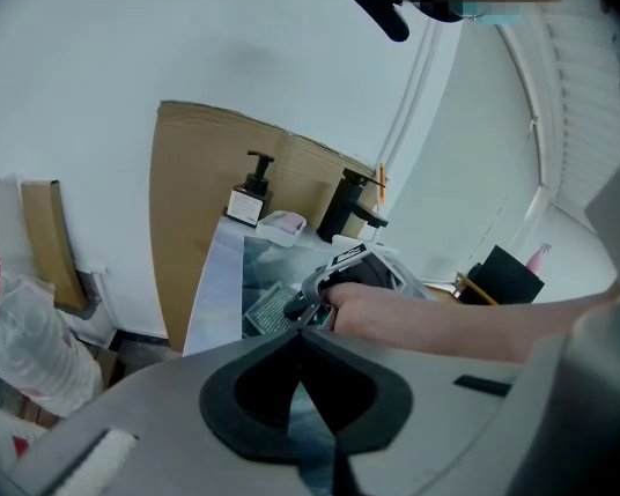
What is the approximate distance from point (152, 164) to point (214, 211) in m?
0.191

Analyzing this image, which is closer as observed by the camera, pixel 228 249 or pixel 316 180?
pixel 228 249

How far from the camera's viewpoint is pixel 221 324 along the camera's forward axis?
14.5 cm

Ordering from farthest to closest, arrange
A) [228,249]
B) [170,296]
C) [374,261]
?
[170,296] → [228,249] → [374,261]

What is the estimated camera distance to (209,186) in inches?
14.09

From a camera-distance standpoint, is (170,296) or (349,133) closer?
(349,133)

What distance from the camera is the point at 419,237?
39.07 inches

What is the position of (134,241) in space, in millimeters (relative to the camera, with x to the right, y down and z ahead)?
(-504, -18, 365)

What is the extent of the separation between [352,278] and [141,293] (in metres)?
0.711

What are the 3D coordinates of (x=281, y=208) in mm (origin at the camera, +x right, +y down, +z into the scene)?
(-72, -102, 438)

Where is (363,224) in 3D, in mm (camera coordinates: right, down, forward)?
(174, -74, 552)

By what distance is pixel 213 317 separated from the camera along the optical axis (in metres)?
0.147

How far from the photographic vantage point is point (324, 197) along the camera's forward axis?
0.455 meters

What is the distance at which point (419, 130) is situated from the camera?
0.427 m

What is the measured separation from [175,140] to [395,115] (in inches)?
22.69

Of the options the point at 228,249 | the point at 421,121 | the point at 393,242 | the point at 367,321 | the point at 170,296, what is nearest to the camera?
the point at 367,321

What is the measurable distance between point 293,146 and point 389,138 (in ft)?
0.956

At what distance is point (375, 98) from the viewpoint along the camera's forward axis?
369 millimetres

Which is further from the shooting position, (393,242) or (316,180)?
(393,242)

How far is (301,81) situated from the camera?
30.4cm

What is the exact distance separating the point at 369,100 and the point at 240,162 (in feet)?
1.228

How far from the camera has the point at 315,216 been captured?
477 millimetres

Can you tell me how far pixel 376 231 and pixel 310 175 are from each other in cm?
22.4
